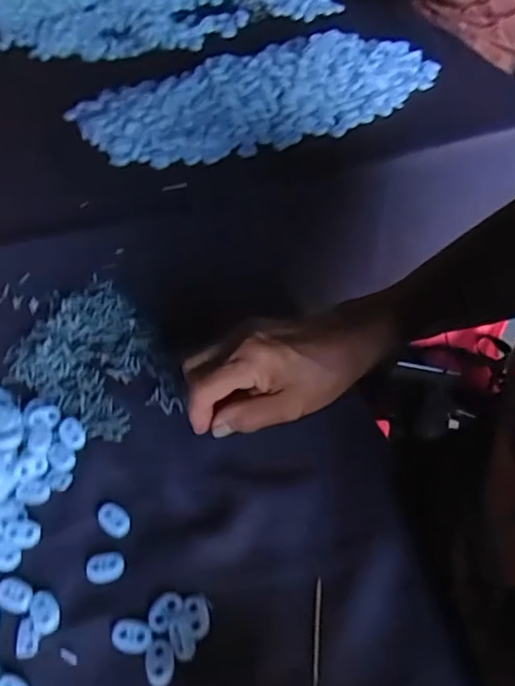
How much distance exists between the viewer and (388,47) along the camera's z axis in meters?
0.794

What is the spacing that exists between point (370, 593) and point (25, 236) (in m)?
0.445

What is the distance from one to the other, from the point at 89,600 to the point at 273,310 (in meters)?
0.465

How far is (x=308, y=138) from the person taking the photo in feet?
2.268

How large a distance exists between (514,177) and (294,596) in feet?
1.901

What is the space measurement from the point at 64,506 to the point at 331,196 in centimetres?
44.2

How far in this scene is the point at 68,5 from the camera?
37.80 inches

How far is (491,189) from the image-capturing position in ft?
2.341

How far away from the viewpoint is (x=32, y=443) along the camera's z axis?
15.82 inches

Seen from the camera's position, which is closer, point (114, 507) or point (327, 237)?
point (114, 507)

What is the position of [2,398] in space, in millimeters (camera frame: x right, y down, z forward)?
(-189, 41, 438)

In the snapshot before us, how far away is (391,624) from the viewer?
32.8cm

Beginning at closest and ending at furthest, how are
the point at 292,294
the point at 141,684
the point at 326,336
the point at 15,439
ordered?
the point at 141,684 → the point at 326,336 → the point at 15,439 → the point at 292,294

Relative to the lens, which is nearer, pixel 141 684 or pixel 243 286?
pixel 141 684

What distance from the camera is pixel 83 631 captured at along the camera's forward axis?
0.329 meters

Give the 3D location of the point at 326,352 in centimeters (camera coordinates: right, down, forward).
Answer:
(4.2, 0.6, 36.0)

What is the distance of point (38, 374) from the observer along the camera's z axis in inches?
17.74

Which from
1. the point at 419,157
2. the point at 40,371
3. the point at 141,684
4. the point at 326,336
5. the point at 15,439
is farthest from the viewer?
the point at 419,157

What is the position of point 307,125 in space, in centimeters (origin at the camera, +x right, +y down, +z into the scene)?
(5.8, -25.5, 69.8)

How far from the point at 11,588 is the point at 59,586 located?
0.027 meters

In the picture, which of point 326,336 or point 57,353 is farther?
point 57,353

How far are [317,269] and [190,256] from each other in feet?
0.527

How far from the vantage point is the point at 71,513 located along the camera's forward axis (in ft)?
1.242
